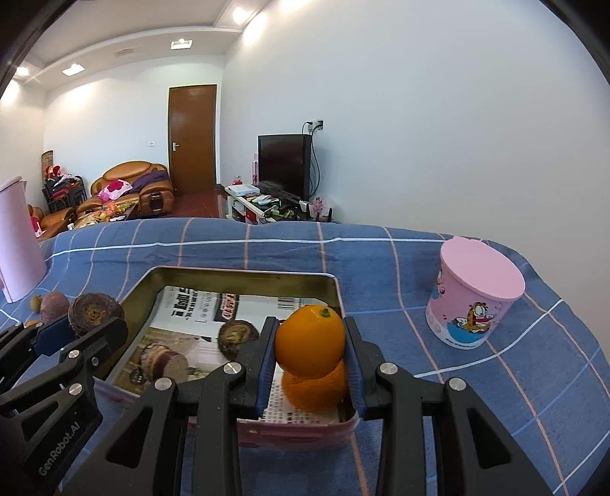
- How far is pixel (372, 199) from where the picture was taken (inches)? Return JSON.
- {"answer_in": 47.4}
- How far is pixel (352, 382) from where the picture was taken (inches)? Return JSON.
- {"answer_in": 3.2}
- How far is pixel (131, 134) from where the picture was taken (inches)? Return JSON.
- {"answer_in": 104.9}
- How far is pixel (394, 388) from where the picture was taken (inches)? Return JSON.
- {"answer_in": 2.5}
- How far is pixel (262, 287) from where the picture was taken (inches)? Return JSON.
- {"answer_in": 9.4}
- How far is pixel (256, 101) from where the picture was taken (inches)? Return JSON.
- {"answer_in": 83.6}
